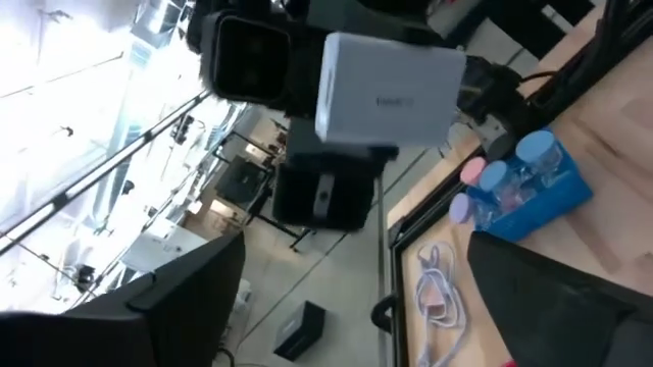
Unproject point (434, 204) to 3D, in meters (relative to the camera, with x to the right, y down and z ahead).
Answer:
(0.220, 0.037, 0.693)

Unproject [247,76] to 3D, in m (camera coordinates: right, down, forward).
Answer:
(-0.045, -0.061, 0.182)

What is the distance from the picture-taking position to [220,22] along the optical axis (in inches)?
6.64

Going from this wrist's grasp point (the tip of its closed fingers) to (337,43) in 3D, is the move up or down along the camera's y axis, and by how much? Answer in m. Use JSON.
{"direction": "up", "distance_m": 0.064}

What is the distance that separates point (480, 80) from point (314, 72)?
1.366 feet

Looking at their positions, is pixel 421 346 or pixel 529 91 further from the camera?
pixel 529 91

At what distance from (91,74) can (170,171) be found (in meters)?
1.608

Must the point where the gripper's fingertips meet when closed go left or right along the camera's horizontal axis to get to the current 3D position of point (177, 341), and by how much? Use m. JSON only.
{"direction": "left", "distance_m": 0.042}

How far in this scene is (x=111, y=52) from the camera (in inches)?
143.11

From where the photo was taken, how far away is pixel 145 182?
15.216ft

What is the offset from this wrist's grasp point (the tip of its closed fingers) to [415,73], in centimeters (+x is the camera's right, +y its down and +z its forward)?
(1.9, -5.8, 0.3)

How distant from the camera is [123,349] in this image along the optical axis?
53 millimetres

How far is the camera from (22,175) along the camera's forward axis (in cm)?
317.7

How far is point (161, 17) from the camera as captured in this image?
3.854 meters

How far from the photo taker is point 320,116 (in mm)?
118

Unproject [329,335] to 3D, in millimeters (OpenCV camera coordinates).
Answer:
(-4, 1235, 2723)

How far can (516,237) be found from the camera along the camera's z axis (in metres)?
0.471

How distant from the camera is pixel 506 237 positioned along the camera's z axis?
473mm

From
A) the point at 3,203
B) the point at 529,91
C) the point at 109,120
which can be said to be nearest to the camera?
the point at 529,91

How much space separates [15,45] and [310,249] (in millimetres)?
3431

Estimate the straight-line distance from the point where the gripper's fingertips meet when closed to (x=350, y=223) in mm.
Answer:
104

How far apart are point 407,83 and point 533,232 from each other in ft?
1.458

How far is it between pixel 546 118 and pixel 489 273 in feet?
1.844

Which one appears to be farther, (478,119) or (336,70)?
(478,119)

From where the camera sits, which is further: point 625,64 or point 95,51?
point 95,51

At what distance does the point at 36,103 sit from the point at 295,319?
3131 millimetres

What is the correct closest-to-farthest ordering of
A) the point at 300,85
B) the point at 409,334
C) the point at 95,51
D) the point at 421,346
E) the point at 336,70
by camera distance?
the point at 336,70 → the point at 300,85 → the point at 421,346 → the point at 409,334 → the point at 95,51
